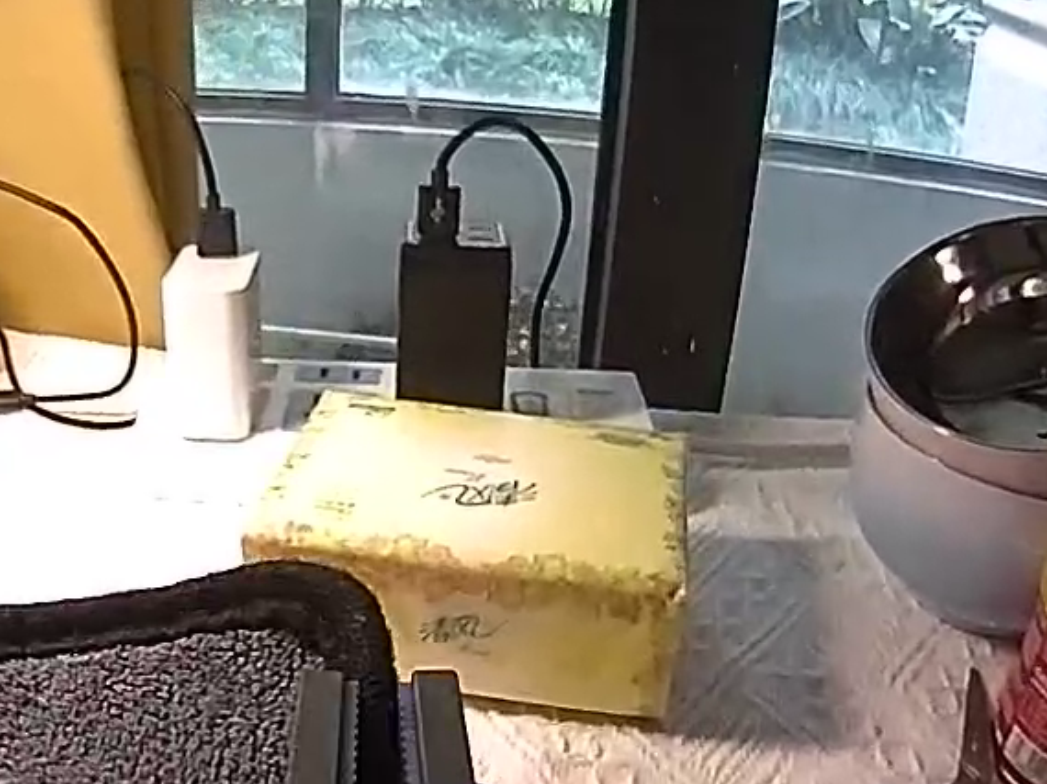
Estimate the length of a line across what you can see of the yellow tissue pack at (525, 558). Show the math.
Real span ≈ 11.8 cm
Opposite edges: (249, 522), (684, 580)
Span in the image = √((684 − 249)² + (580 − 522)²) = 439 px
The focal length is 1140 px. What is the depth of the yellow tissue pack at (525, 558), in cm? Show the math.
Distance from the camera = focal length × real span ÷ span in the image = 1140 × 11.8 ÷ 439 = 30.6 cm
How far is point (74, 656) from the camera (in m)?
0.172
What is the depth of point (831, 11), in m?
2.032
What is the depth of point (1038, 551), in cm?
28.9
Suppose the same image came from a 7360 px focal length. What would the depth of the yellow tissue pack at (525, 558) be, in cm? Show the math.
Distance from the camera = focal length × real span ÷ span in the image = 7360 × 11.8 ÷ 439 = 197.8 cm
